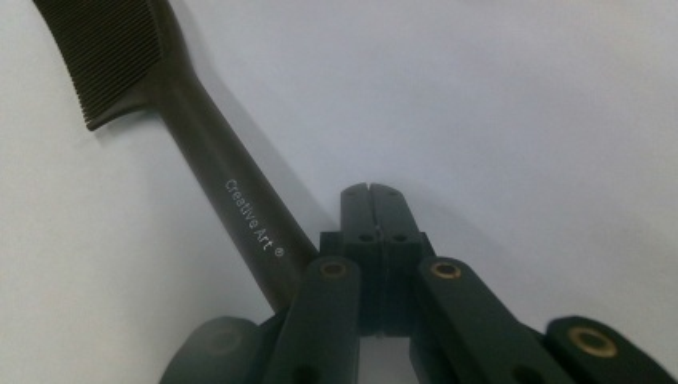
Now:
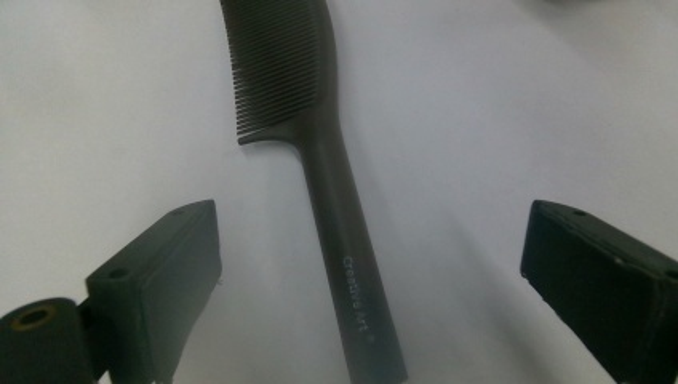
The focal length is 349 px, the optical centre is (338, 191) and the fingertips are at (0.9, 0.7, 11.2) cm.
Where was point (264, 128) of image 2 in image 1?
[112, 103]
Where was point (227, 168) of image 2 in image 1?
[85, 159]
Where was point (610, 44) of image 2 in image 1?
out of view
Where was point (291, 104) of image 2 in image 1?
[135, 69]
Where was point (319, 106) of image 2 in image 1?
[166, 57]
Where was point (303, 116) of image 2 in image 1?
[150, 73]
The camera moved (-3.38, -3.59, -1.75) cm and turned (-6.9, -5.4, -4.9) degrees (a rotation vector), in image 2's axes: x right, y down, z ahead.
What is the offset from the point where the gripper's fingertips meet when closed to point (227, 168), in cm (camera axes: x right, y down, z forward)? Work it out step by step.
In image 1: (85, 159)
Lens distortion: small
With the camera's turn undone = (85, 159) rotated by (6.9, 5.4, 4.9) degrees = (133, 100)
Parallax in x = 133 - 227 = -94 px
Pixels from centre = 133 - 338 = -205 px
Depth = (focal length · move right - pixels from centre · move ahead) / parallax = (349 · (-3.38) - (-205) · (-1.75)) / (-94) = (-1179.62 - 358.75) / (-94) = -1538.37 / (-94) = 16.4 cm
Right of the camera = (x - centre x) · depth / focal length = (227 - 338) · 16.4 / 349 = -5.2 cm
Down from the camera = (y - centre y) · depth / focal length = (168 - 191) · 16.4 / 349 = -1.1 cm
Offset = (right, down, depth) - fingertips = (-5.2, -1.1, 16.4) - (0.9, 0.7, 11.2) = (-6.1, -1.8, 5.2) cm
Between the fingers? no
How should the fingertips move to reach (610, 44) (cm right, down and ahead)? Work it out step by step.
In image 1: out of view, so can't triangulate
Depth by eye ≈ 14.4 cm
Right of the camera ≈ 11.3 cm
Down from the camera ≈ -6.2 cm
Offset = (right, down, depth) - fingertips = (11.3, -6.2, 14.4) - (0.9, 0.7, 11.2) = (10.4, -6.9, 3.2) cm
Between the fingers? no
